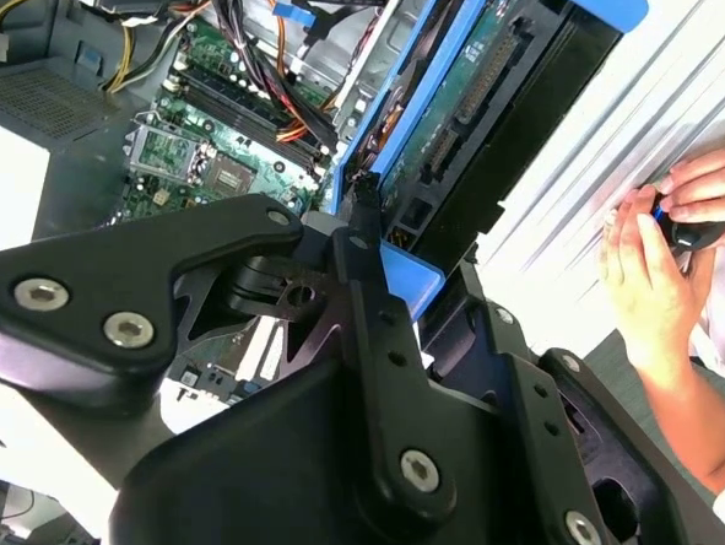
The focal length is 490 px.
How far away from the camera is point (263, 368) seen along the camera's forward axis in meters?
0.490

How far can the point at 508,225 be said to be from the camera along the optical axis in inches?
19.61

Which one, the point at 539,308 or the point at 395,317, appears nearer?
the point at 395,317

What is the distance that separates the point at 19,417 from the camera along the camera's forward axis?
0.211 ft

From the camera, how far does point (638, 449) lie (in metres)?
0.095

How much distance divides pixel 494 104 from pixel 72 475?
108 mm

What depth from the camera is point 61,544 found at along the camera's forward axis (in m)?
2.019

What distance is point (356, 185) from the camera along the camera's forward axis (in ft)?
0.505

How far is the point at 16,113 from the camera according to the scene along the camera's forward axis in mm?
346

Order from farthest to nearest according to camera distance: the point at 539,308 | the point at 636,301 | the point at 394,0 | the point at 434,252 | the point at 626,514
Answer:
the point at 539,308 > the point at 636,301 > the point at 394,0 > the point at 434,252 > the point at 626,514

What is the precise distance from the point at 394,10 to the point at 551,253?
322 mm

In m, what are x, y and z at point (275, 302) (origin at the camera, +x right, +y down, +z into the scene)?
(-0.020, 0.007, 0.113)

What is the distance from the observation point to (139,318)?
0.069m

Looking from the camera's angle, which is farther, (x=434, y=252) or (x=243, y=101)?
(x=243, y=101)

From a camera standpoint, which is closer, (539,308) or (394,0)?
(394,0)

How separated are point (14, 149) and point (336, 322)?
13.86 inches

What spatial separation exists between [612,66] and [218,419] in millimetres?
464

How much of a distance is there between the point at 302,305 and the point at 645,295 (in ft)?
1.474

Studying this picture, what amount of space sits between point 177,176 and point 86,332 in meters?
0.451

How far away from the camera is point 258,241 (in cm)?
9.9

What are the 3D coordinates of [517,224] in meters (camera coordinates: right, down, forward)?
(0.158, -0.050, 0.497)

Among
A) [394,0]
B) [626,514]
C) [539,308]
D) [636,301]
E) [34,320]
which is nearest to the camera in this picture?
[34,320]

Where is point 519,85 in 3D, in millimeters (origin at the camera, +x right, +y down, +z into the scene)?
(36, -43, 110)
